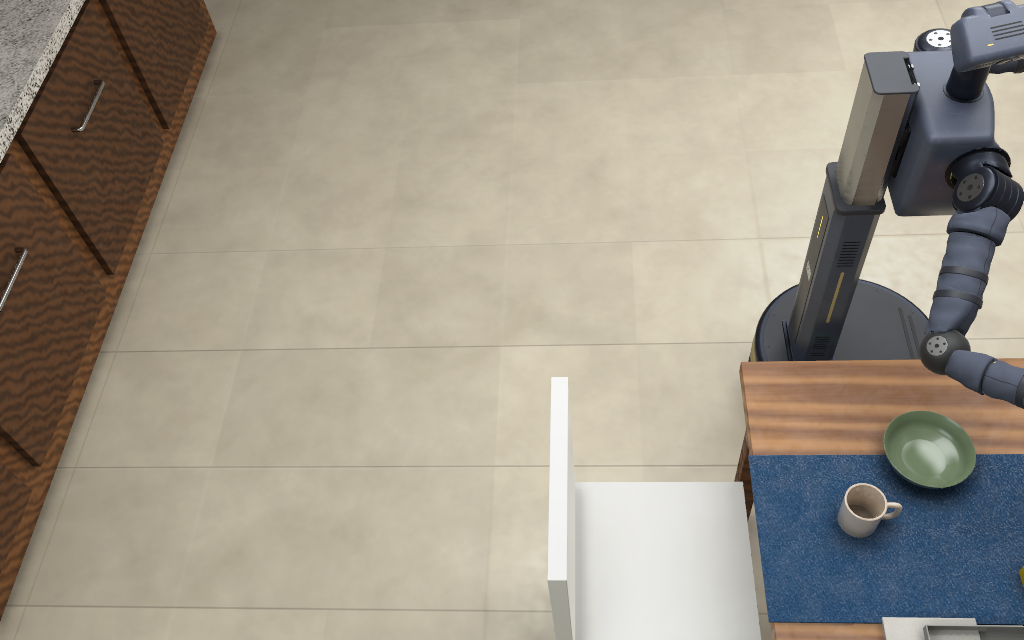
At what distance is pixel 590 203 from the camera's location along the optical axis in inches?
138.33

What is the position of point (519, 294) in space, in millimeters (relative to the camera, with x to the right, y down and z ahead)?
(26, -89, 3282)

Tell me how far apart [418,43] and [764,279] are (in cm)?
193.4

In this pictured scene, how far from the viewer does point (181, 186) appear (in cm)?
375.7

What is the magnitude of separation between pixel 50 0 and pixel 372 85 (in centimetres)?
135.7

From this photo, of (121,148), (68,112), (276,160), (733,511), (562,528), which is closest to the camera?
(562,528)

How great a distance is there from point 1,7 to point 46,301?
955mm

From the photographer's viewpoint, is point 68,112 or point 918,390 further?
point 68,112

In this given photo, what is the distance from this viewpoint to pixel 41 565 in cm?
281.6

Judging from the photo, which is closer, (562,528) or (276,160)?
(562,528)

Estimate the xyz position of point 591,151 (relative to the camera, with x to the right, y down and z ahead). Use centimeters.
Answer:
(31.1, -65.9, 368.0)

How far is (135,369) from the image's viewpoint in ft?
10.587

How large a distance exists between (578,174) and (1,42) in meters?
1.979

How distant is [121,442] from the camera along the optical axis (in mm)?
3054

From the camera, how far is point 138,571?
277.8 cm

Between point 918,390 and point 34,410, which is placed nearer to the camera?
point 918,390

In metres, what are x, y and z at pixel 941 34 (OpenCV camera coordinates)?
(0.983, -0.654, 2.155)

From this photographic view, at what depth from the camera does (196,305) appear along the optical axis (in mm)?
3376

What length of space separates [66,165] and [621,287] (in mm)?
1875

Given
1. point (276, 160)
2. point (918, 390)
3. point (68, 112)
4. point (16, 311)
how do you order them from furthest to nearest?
point (276, 160) > point (68, 112) > point (16, 311) > point (918, 390)

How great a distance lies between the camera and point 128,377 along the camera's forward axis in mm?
3209

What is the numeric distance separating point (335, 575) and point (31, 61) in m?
1.770

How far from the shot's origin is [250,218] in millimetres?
3616
